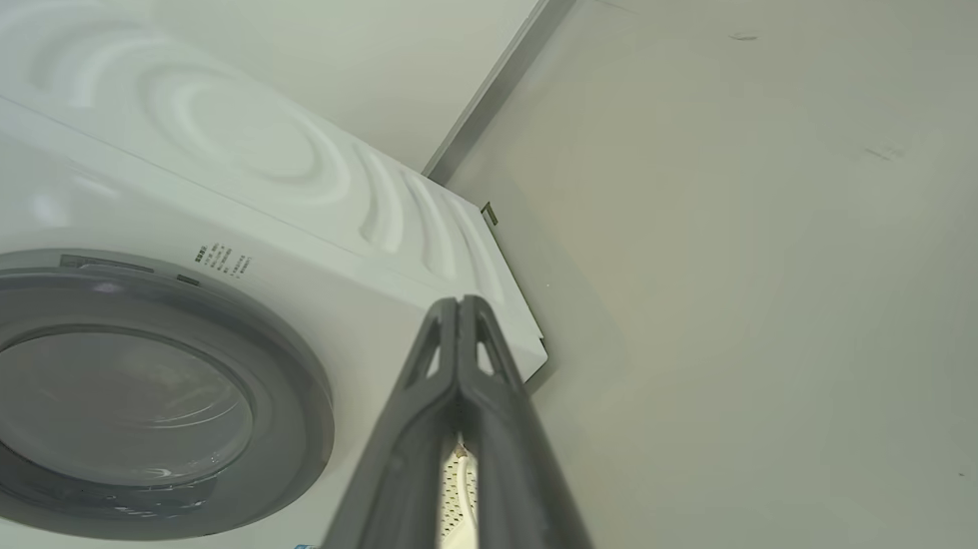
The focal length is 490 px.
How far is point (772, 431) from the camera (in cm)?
42.8
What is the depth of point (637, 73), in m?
0.790
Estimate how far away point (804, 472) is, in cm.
39.6
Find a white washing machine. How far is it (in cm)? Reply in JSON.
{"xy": [142, 266], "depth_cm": 43.3}
